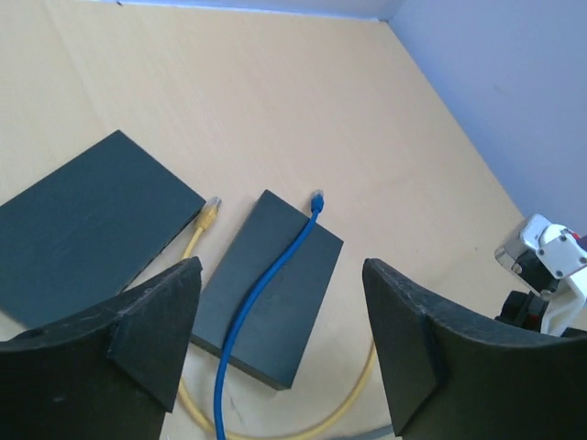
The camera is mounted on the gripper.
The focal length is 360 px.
**Find the depth of the point at (564, 297).
A. 206 millimetres
B. 531 millimetres
C. 852 millimetres
D. 330 millimetres**
A. 206 millimetres

**Kindly provide the distance between the point at (220, 159) and the point at (441, 206).
A. 335 millimetres
B. 176 millimetres**
A. 335 millimetres

**whats closer to the camera the point at (441, 206) or the point at (1, 299)
A. the point at (1, 299)
B. the point at (441, 206)**
A. the point at (1, 299)

**Camera distance of the point at (363, 47)?
A. 1076 millimetres
B. 3156 millimetres
C. 1843 millimetres
D. 629 millimetres**
D. 629 millimetres

**Depth check: which is nearer the camera, the point at (220, 159) or the point at (448, 176)?
A. the point at (448, 176)
B. the point at (220, 159)**
B. the point at (220, 159)

**Looking at this photo, what's the depth of the point at (455, 185)?
A. 574 millimetres
B. 1216 millimetres**
A. 574 millimetres

